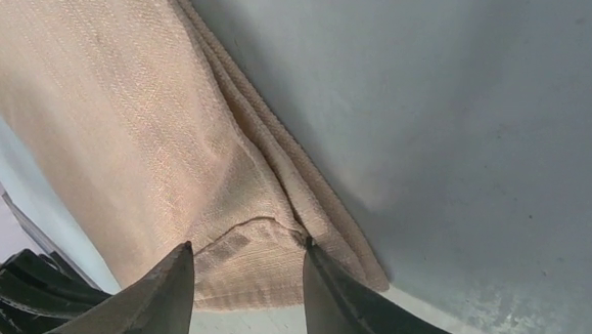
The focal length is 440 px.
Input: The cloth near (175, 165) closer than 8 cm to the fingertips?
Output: yes
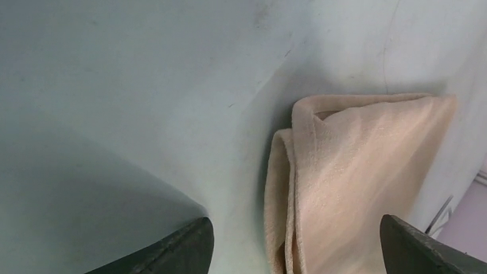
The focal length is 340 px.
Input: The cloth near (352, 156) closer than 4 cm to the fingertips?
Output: no
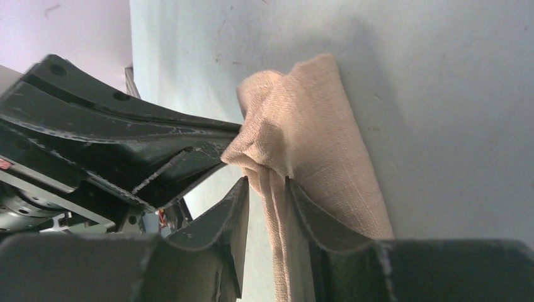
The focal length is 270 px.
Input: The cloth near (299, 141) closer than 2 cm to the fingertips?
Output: no
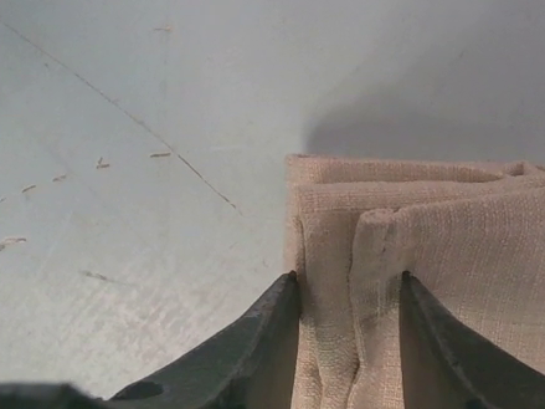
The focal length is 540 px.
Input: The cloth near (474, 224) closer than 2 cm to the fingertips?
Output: no
